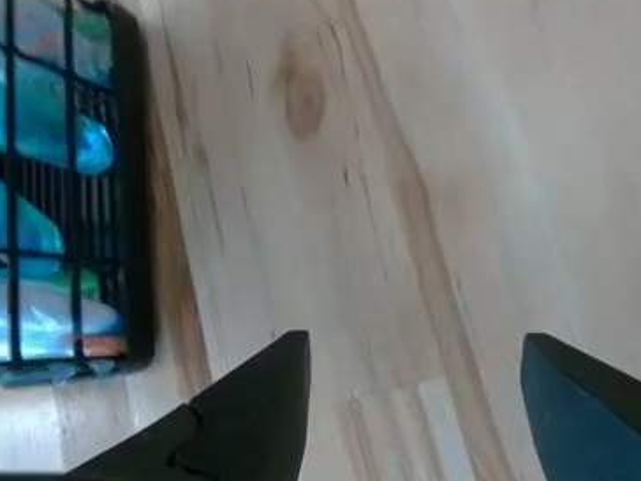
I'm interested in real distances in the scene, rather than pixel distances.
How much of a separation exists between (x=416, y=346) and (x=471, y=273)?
28 mm

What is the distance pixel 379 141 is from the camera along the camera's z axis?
192mm

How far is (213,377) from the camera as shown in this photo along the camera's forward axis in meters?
0.212

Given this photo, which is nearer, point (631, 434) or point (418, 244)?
point (631, 434)

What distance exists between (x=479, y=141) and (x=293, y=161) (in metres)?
0.068

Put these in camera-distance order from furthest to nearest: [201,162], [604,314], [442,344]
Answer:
1. [201,162]
2. [442,344]
3. [604,314]

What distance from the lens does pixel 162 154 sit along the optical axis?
24.2 cm

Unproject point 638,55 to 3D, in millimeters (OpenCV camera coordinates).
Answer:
(89, -52, 155)

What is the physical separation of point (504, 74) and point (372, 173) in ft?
0.169

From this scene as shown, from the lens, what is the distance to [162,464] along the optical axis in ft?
0.199

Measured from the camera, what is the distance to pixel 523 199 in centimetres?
16.5

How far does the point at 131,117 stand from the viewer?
0.805 feet

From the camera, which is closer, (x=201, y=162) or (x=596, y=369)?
(x=596, y=369)

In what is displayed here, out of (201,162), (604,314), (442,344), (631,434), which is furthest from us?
(201,162)

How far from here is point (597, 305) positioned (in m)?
0.150

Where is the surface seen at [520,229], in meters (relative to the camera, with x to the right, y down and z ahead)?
(0.059, -0.003, 0.164)

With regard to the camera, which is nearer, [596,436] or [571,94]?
[596,436]

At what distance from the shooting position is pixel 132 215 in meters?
0.236

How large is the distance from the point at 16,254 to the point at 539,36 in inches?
7.07

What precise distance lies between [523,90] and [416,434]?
109 mm

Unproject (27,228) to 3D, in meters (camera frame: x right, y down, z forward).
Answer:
(-0.099, -0.004, 0.200)

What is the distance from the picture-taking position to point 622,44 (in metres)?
0.157

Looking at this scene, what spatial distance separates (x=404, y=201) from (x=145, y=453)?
13.4 centimetres
